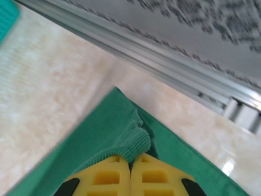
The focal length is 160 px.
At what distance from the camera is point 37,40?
316 millimetres

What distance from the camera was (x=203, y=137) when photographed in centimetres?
21.9

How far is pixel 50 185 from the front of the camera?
0.812 feet

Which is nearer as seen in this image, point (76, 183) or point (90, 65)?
point (76, 183)

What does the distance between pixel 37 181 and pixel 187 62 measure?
316 mm

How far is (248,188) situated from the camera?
19.7 cm

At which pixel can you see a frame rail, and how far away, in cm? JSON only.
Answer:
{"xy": [163, 61], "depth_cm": 27.4}

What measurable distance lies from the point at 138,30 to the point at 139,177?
290 mm

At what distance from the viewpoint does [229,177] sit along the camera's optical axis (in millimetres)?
203

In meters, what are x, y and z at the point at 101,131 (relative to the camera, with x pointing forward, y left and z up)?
(0.248, 0.044, -0.052)

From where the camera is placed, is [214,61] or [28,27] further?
[28,27]

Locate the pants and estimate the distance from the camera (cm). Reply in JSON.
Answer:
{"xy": [105, 130], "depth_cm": 24.6}

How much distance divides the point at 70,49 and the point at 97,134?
162mm

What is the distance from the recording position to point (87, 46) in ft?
0.945

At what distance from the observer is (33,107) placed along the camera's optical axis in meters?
0.288

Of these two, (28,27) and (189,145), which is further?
(28,27)

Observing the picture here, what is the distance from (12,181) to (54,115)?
0.427 feet

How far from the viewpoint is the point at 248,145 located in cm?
20.6

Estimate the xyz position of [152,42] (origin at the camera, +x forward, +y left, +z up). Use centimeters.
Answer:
(30.3, -4.1, 10.3)
